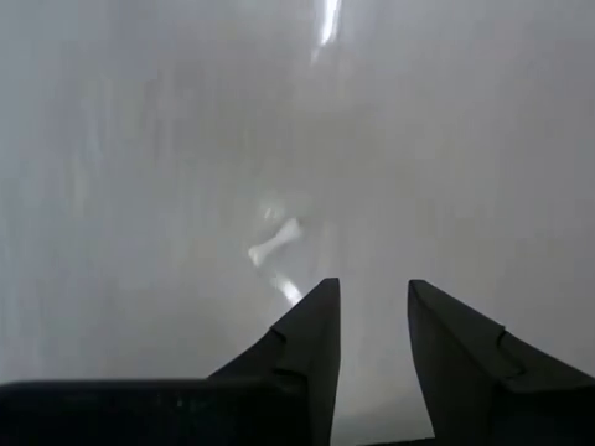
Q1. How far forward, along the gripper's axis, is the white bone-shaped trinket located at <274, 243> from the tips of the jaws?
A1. 5.8 centimeters.

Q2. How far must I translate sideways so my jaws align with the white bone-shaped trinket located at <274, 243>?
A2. Left: 3.7 centimeters.

